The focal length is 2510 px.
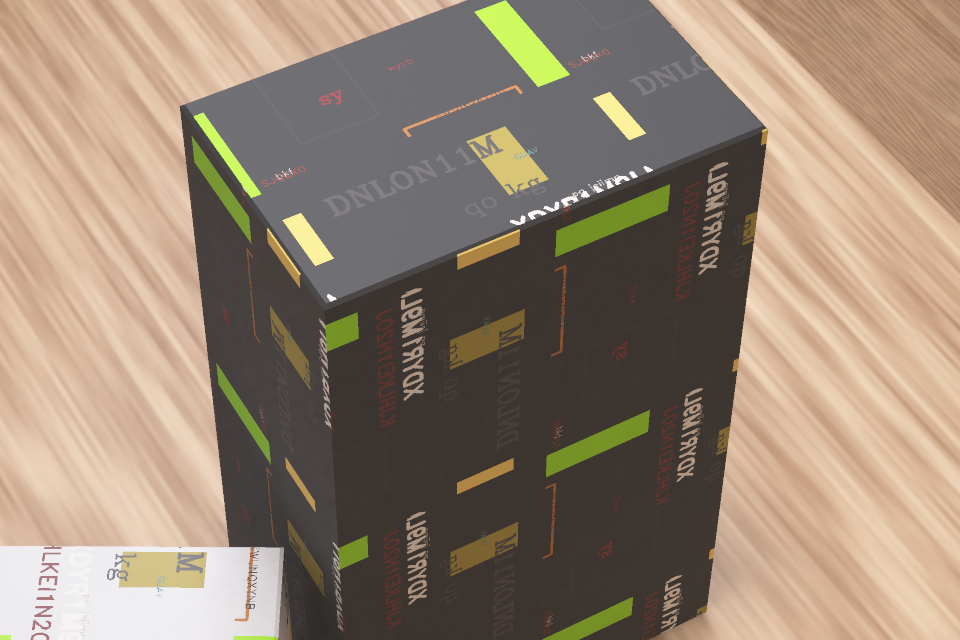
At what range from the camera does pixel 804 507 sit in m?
0.636

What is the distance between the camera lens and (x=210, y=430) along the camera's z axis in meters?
0.651

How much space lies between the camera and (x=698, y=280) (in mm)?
515

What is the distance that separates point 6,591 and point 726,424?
16.1 cm

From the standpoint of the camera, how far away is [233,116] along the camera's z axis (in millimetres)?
492

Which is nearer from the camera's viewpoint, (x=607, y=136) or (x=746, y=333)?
(x=607, y=136)

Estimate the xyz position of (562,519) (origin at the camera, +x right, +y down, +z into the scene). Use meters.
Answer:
(0.018, 0.044, 0.550)

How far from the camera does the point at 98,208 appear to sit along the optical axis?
0.705 meters

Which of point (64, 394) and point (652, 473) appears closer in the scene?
point (652, 473)

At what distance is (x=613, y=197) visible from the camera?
0.481 m

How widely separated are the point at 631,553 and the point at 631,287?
93 mm

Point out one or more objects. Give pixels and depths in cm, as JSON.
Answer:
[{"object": "box", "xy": [479, 320], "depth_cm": 48.5}]

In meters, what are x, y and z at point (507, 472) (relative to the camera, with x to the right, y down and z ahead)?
(0.006, 0.032, 0.526)

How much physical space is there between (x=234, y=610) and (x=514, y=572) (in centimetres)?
6.7

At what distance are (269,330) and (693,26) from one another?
0.295 metres

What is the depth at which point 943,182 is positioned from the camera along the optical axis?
200.5 centimetres

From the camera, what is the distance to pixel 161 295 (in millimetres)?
683
